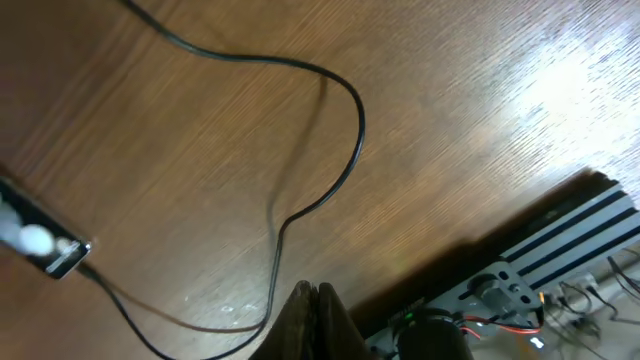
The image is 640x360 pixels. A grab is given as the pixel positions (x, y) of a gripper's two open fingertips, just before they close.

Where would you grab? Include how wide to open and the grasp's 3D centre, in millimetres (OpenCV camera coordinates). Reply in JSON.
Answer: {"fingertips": [[291, 189], [337, 200]], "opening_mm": 39, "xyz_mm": [-3, 13, 271]}

